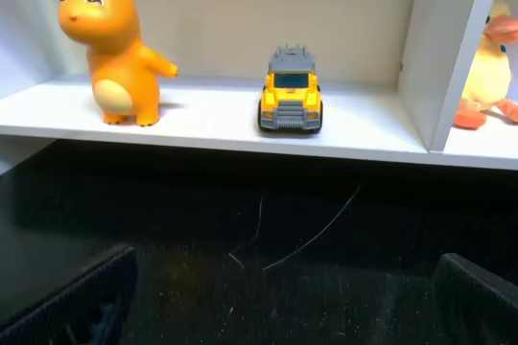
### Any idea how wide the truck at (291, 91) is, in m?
around 0.052 m

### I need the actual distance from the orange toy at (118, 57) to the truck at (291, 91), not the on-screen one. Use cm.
around 16.5 cm

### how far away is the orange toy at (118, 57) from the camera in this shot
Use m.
around 0.290 m

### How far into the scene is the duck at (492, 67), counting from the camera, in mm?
around 316 mm

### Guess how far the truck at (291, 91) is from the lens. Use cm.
around 28.3 cm

